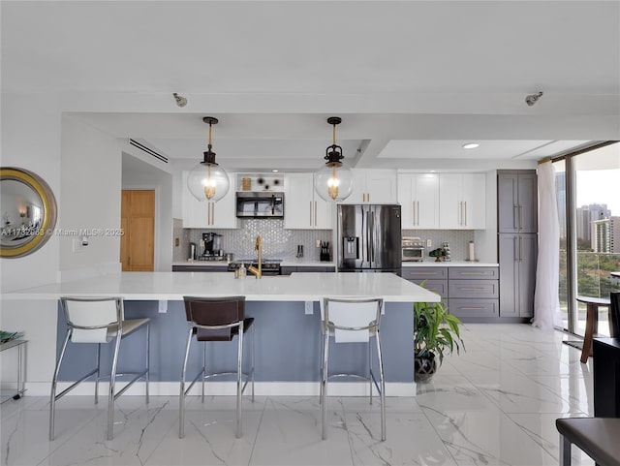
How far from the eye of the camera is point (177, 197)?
209 inches

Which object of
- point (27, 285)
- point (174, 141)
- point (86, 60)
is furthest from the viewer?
point (174, 141)

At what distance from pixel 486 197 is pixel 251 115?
4171mm

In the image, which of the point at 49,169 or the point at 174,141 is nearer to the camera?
the point at 49,169

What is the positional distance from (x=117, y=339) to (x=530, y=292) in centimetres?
540

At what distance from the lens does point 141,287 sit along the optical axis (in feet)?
8.12

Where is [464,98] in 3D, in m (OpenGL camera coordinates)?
(1.22, 1.06, -2.68)

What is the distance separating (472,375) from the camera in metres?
3.21

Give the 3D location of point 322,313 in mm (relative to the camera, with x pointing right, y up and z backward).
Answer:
(81, -540, -2283)

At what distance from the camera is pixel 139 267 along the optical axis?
5.17 m

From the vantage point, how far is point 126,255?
519 centimetres

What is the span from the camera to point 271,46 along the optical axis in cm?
204

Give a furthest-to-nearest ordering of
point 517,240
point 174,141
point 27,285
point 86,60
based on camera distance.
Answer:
point 517,240 > point 174,141 > point 27,285 > point 86,60

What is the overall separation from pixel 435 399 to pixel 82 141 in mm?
3634

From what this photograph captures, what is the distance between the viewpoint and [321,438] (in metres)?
2.17

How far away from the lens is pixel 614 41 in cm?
195

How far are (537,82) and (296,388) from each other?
9.71 feet

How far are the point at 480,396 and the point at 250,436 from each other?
187 centimetres

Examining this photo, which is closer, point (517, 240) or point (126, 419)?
point (126, 419)

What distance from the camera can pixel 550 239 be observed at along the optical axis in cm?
466

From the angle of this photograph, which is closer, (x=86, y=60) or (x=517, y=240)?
(x=86, y=60)

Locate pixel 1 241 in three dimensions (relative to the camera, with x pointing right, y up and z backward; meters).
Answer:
(-2.41, -0.07, -2.65)

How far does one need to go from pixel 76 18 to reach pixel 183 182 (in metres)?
3.80
